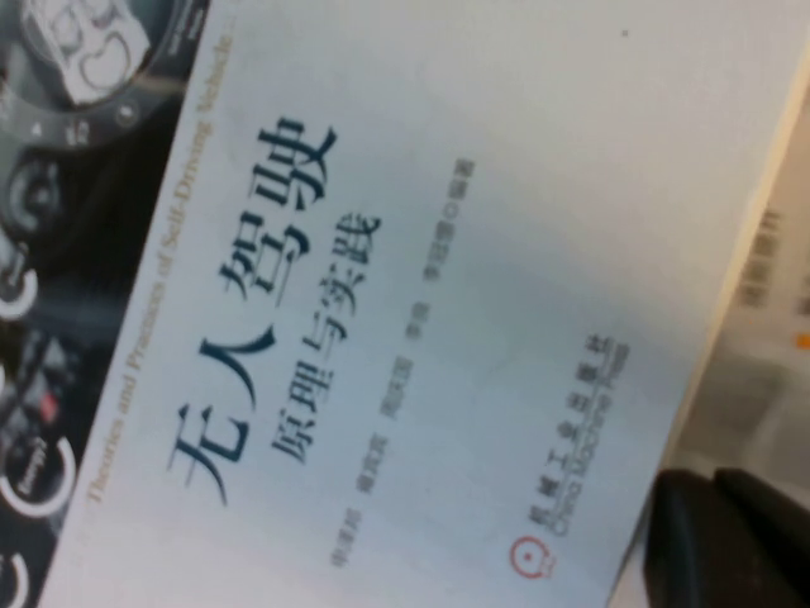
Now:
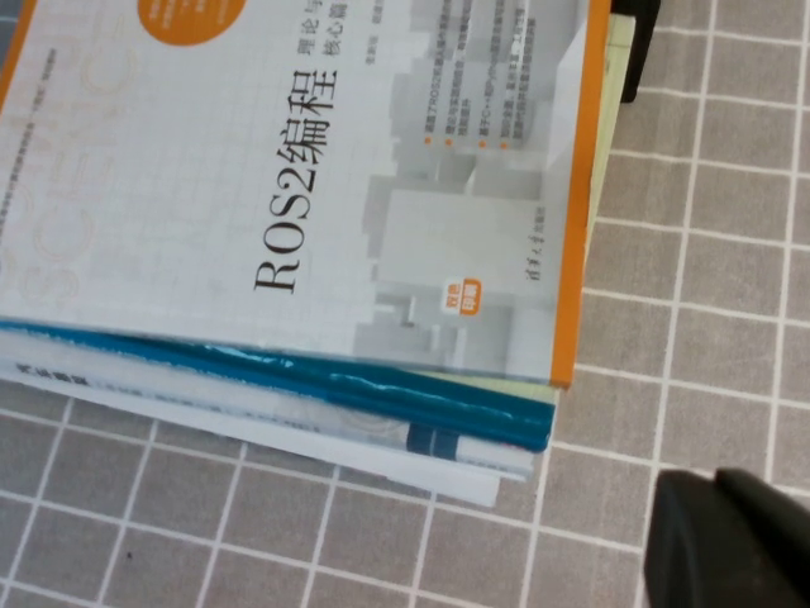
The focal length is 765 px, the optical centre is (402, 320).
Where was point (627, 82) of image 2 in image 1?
out of view
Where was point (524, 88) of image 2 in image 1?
out of view
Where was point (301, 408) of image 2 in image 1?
out of view
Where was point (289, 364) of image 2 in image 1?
out of view
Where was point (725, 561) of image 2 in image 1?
on the gripper
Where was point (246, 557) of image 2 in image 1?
out of view
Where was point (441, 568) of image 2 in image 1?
out of view
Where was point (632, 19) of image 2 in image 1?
out of view
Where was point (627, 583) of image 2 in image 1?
out of view
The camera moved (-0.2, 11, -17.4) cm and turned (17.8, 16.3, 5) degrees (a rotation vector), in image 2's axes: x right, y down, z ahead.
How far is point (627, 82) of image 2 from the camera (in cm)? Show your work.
Match in image 1: out of view, so can't triangulate
Estimated depth ≈ 39.6 cm
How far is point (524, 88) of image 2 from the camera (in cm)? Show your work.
Match in image 1: out of view, so can't triangulate
Estimated depth ≈ 31.1 cm
